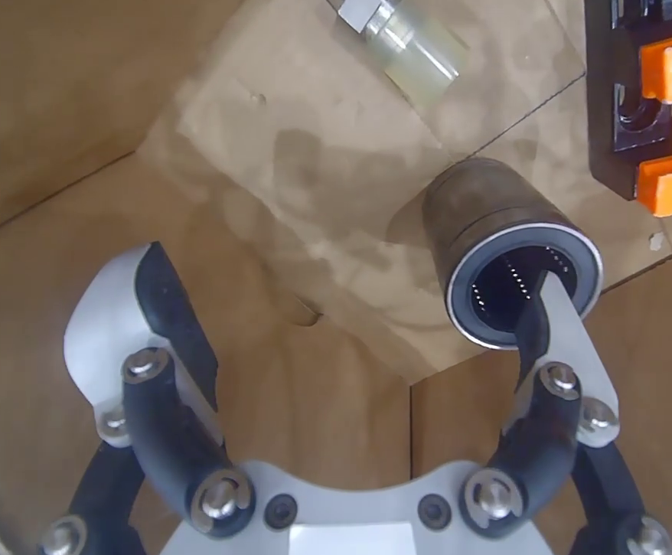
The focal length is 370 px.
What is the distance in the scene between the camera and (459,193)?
0.463 ft

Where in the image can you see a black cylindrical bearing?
(507, 256)

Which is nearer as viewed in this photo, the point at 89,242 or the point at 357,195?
the point at 89,242

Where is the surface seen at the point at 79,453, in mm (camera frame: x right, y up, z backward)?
(-73, -50, -109)

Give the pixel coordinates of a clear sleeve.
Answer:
[393, 30]

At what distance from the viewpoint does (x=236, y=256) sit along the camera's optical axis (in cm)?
19.8

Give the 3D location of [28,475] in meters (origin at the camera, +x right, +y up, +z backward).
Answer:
(-0.080, -0.052, -0.098)

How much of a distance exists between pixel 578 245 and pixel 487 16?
0.305ft

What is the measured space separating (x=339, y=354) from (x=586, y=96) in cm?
17.9

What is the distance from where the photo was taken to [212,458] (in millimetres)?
76

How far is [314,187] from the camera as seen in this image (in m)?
0.18

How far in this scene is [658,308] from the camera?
162 millimetres

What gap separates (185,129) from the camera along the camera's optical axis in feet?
0.56

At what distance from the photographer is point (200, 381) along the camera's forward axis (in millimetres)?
99

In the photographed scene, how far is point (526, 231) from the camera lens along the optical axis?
107 mm

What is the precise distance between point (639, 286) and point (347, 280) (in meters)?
0.16

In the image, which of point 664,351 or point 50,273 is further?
point 664,351

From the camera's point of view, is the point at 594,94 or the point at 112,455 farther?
the point at 594,94

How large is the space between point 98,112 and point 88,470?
4.12 inches
